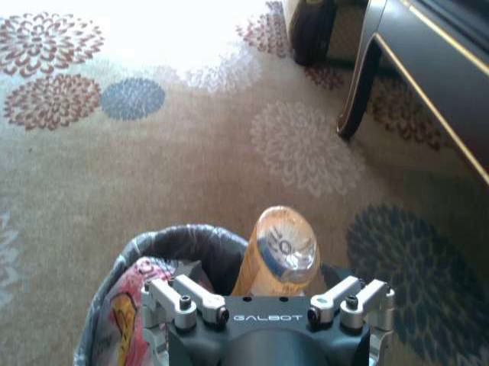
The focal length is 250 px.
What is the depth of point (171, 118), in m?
0.95
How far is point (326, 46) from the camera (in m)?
1.30
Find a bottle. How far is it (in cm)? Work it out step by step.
Location: (279, 248)
Opposite edges: (248, 247), (317, 269)
Span in pixels = √((317 − 248)² + (269 − 247)²) = 72 px
Physical span ≈ 5.9 cm
Distance from the camera = focal length × physical span / span in pixels = 250 × 5.9 / 72 = 20.5 cm
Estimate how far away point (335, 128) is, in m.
1.04
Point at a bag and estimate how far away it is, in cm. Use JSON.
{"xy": [126, 313], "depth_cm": 24.4}
